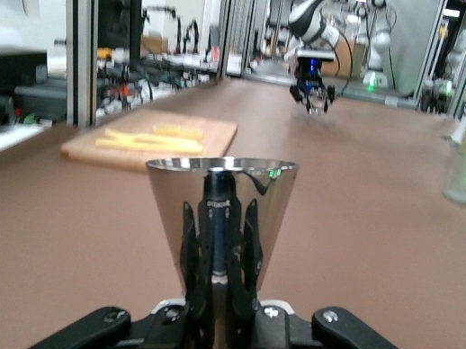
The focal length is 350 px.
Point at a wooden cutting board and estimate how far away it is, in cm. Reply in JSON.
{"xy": [80, 148], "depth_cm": 53.9}
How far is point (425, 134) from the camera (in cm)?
116.6
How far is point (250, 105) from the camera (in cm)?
119.5
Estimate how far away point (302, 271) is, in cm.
36.0
